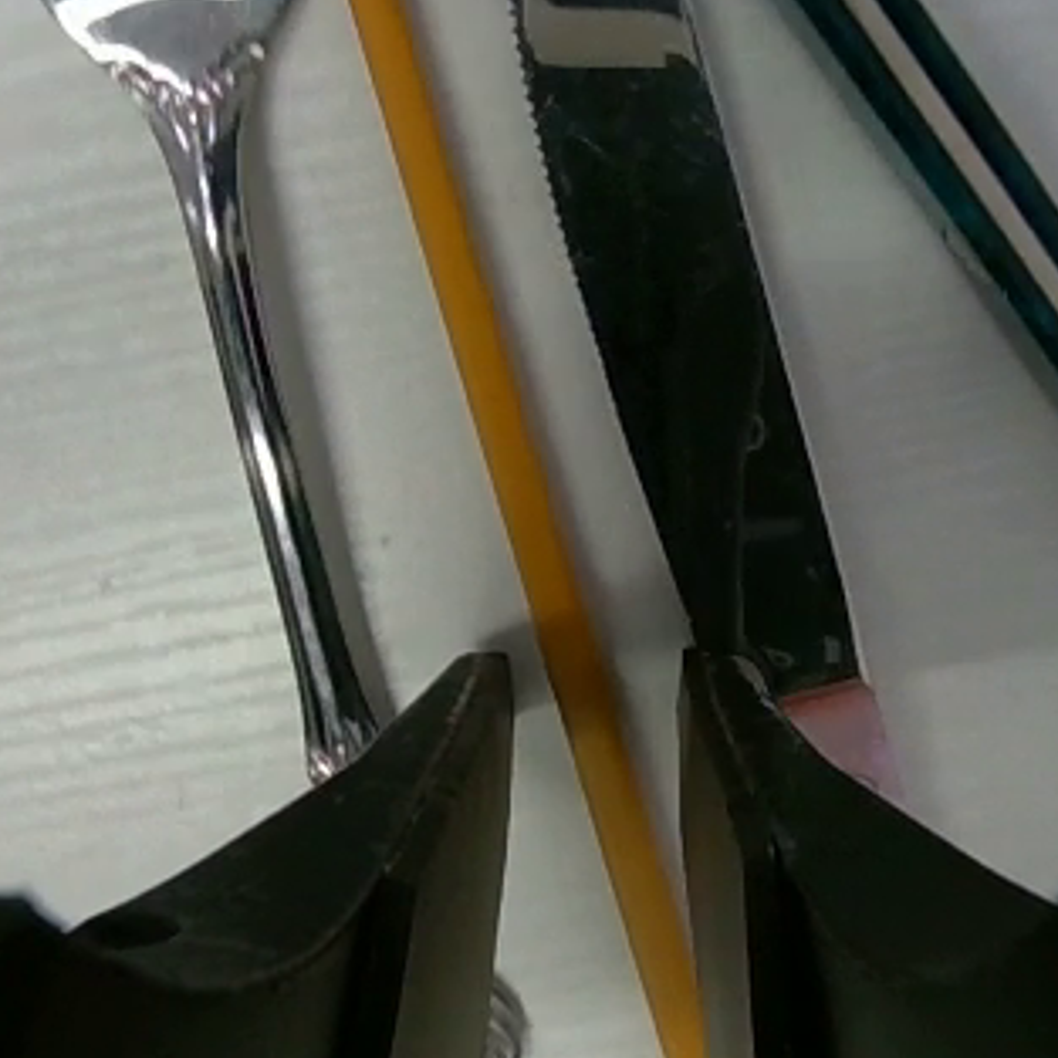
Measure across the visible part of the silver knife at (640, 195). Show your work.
Actual size ~ 1.6 cm
Edge pixels: (559, 215), (733, 173)
Size in the image = sqrt((733 - 559)**2 + (215 - 173)**2) = 179 px
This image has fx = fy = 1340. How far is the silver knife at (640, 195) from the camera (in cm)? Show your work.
Distance = focal length * actual size / size in the image = 1340 * 1.6 / 179 = 12.0 cm
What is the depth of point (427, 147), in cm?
12.2
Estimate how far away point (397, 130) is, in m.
0.121
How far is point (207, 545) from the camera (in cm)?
14.3
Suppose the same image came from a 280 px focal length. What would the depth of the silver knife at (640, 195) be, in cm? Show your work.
Distance = focal length * actual size / size in the image = 280 * 1.6 / 179 = 2.5 cm
